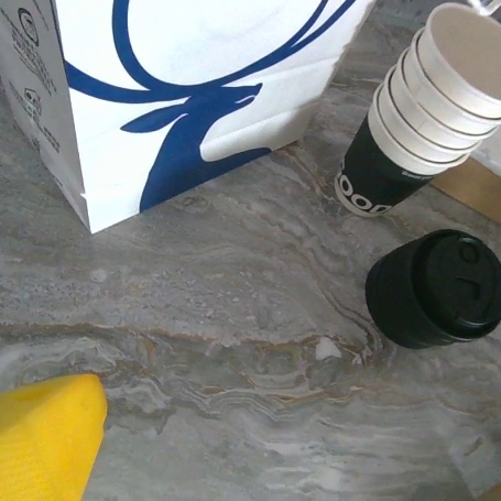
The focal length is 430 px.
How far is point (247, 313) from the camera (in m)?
0.336
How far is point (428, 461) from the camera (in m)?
0.336
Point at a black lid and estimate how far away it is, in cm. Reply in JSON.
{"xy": [458, 274], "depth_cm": 32.5}
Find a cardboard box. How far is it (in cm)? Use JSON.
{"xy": [470, 184], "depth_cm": 44.5}
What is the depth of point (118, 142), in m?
0.247
